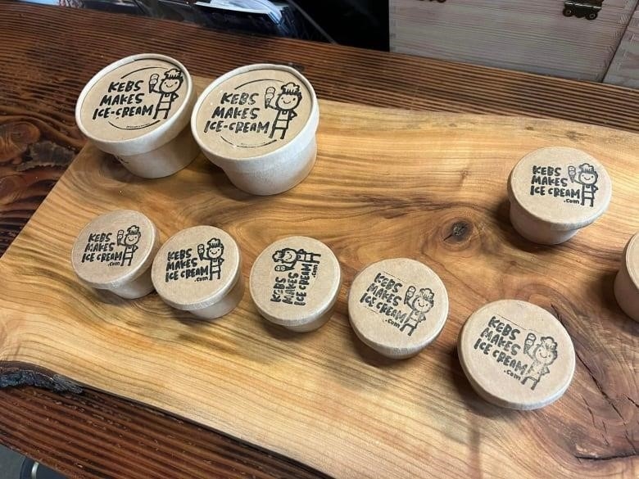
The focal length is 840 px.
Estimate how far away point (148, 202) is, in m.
0.799
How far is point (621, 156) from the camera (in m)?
0.739
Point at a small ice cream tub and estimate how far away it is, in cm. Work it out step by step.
Pixel: (260, 127)
Edges: (230, 71), (291, 187)
Size in the image = √((291 - 230)² + (187 - 71)²) = 131 px
Physical size ≈ 11.7 cm
Depth = focal length · physical size / size in the image = 840 · 11.7 / 131 = 75.0 cm
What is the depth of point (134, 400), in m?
0.715
